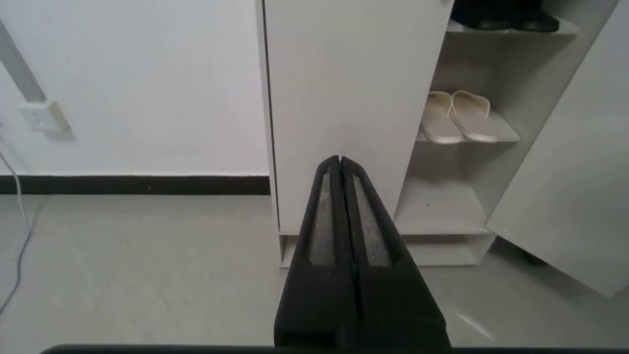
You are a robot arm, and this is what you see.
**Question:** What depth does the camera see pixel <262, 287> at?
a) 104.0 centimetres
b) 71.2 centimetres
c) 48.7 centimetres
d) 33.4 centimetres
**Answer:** b) 71.2 centimetres

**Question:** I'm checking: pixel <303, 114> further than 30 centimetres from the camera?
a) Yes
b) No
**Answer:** a) Yes

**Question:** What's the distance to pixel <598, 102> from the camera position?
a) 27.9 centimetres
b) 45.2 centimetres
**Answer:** b) 45.2 centimetres

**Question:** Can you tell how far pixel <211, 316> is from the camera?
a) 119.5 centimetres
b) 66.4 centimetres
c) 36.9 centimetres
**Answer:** b) 66.4 centimetres

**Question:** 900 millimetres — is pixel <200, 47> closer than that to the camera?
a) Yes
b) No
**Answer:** a) Yes

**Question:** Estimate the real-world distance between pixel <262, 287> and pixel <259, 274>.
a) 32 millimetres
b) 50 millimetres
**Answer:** a) 32 millimetres

